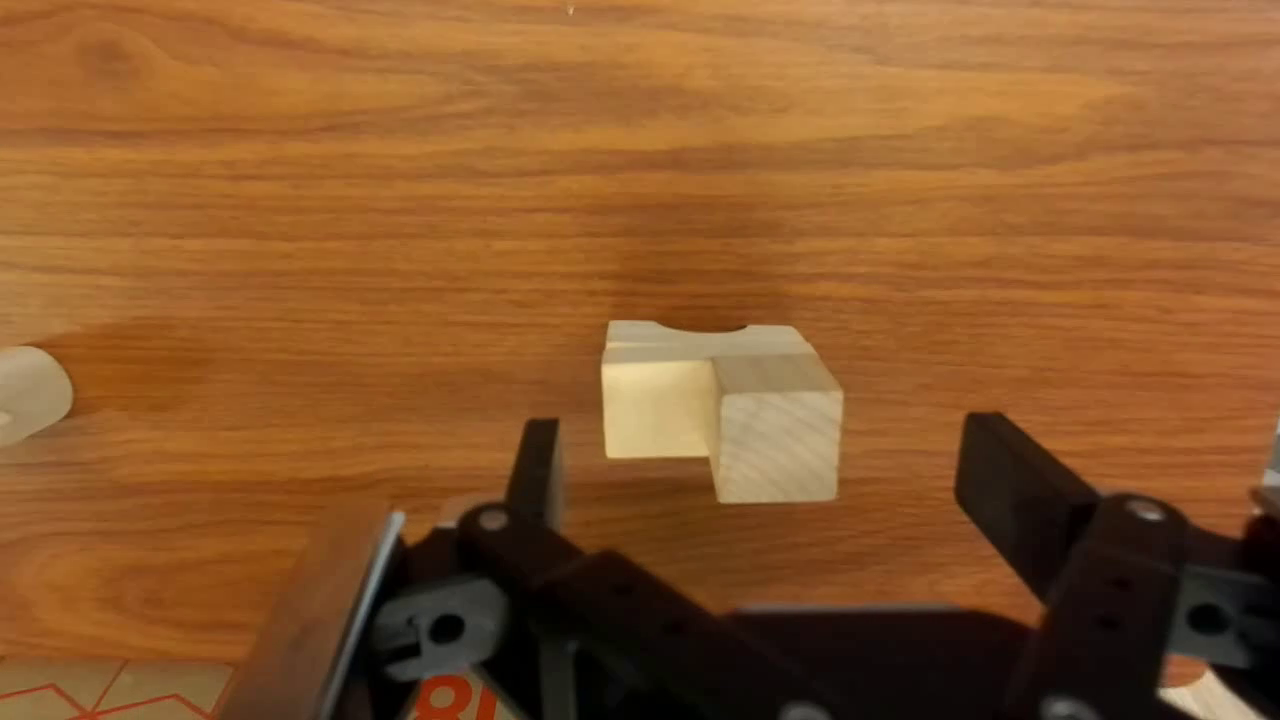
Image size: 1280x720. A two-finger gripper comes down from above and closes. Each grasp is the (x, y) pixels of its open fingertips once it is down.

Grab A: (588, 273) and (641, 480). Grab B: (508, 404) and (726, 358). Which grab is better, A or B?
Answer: A

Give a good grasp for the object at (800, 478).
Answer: [[707, 489], [710, 315]]

